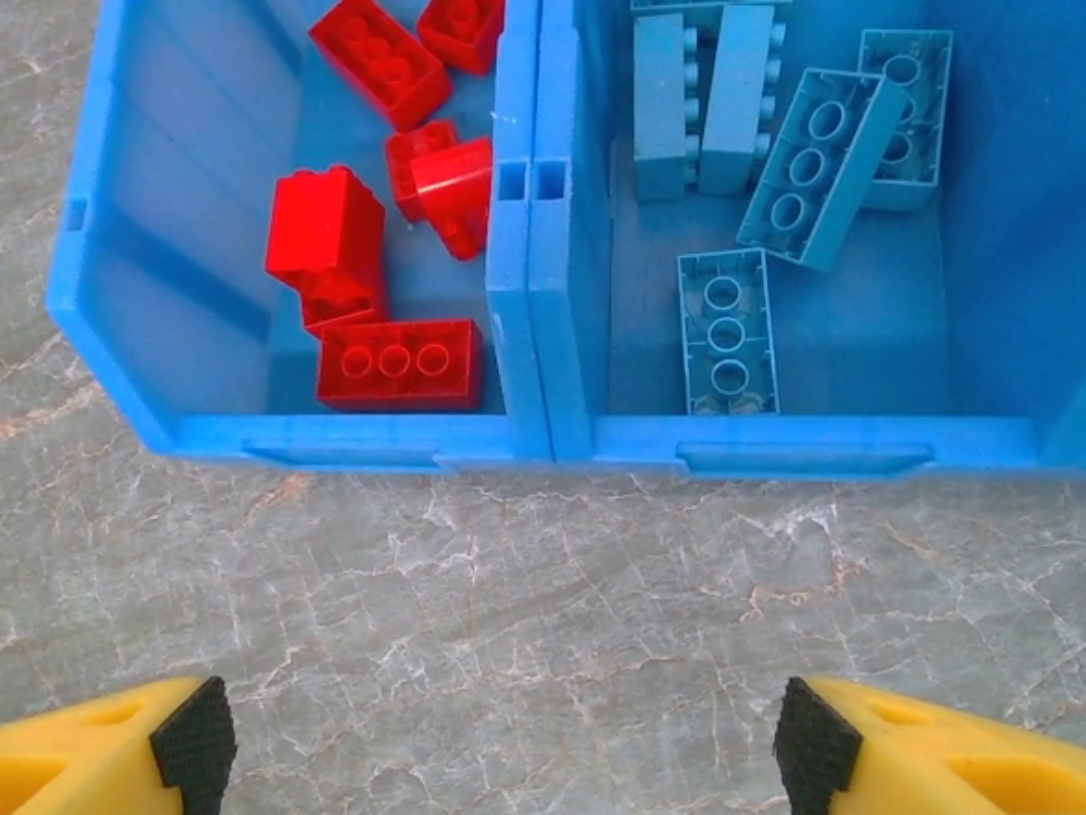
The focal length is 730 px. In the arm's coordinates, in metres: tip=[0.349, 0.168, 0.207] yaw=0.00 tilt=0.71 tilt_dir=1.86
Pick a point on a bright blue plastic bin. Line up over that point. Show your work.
Bright blue plastic bin: at (366, 447)
Going straight down, the gripper lands at: (622, 640)
Gap right in the picture: about -0.081 m
Gap up in the picture: about 0.067 m
Picture right, in the arm's axes = (cos(yaw), sin(yaw)) = (cos(0.00), sin(0.00)) = (1.000, 0.000)
Picture up, in the arm's axes = (-sin(yaw), cos(yaw)) = (0.000, 1.000)
Move = gap right * picture right + gap up * picture up = -0.081 * (1.000, 0.000) + 0.067 * (0.000, 1.000) = (-0.081, 0.067) m
Target = tip + move = (0.349, 0.168) + (-0.081, 0.067) = (0.268, 0.235) m
Length of the move = sqrt((-0.081)^2 + 0.067^2) = 0.105 m
Lined up before the move (within 0.02 m)? 0.105 >= 0.02, so no
